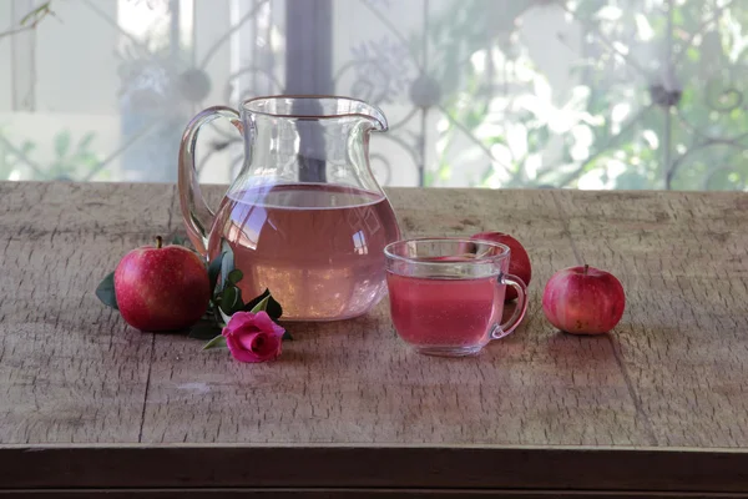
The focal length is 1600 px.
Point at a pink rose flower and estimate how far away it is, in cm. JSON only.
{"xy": [253, 337], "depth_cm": 123.2}
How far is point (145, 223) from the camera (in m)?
1.674
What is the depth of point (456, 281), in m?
1.253
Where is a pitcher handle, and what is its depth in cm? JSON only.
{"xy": [191, 181], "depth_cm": 139.4}
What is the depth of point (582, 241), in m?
1.621
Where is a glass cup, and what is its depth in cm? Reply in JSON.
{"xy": [450, 293], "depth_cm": 125.6}
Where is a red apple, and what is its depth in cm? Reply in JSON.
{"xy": [162, 287], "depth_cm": 130.1}
